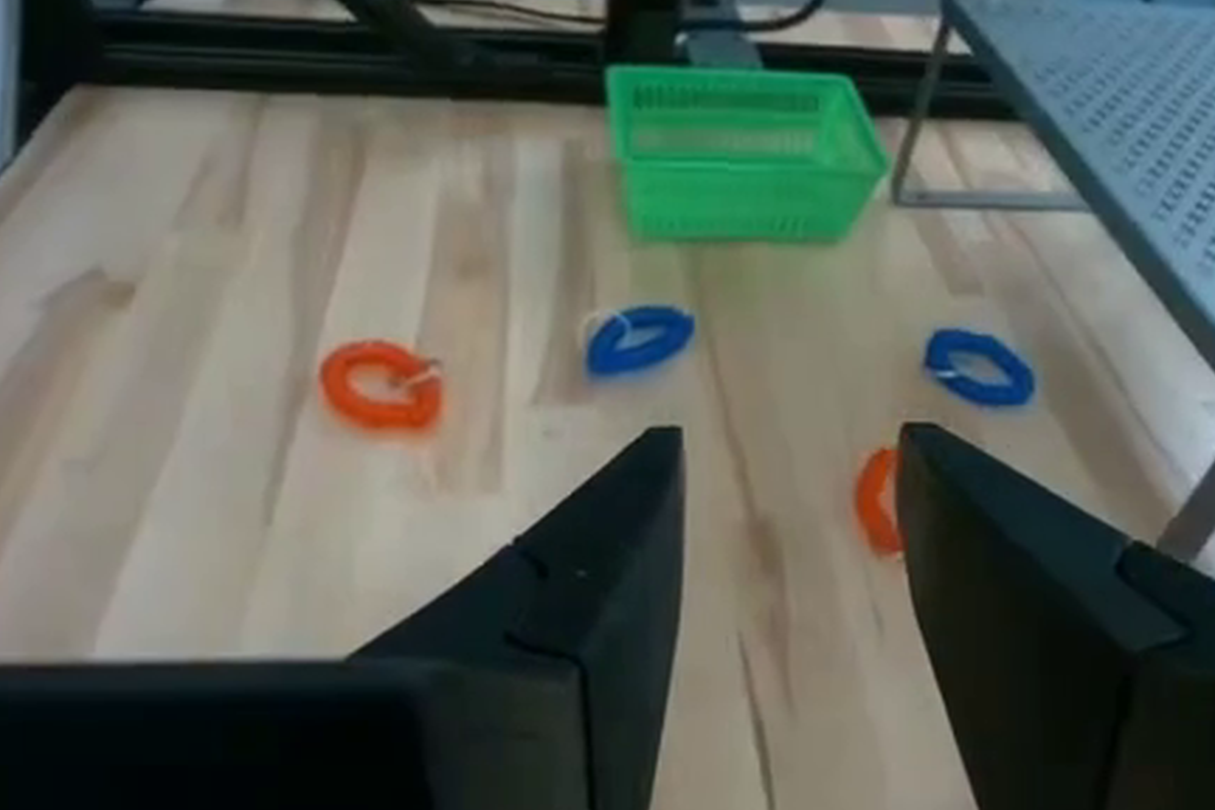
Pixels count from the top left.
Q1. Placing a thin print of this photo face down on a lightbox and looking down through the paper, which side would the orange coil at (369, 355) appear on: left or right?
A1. right

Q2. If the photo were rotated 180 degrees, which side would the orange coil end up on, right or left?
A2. right

